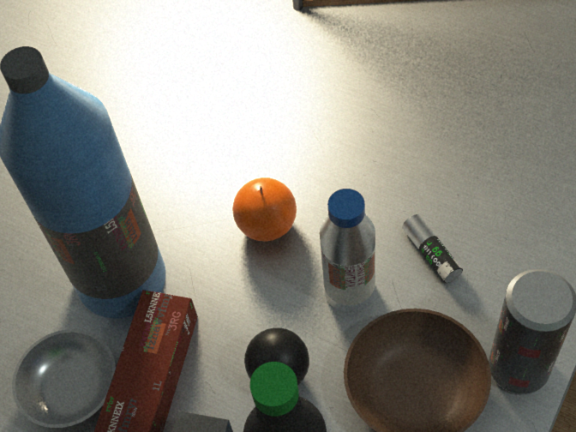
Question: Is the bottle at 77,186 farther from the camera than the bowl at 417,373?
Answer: No

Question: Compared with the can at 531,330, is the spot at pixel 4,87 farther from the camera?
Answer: Yes

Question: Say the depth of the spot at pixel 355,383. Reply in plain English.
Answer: From the viewpoint of this photo, the spot at pixel 355,383 is 813 mm away.

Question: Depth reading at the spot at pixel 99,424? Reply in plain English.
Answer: In this image, the depth of the spot at pixel 99,424 is roughly 789 mm.

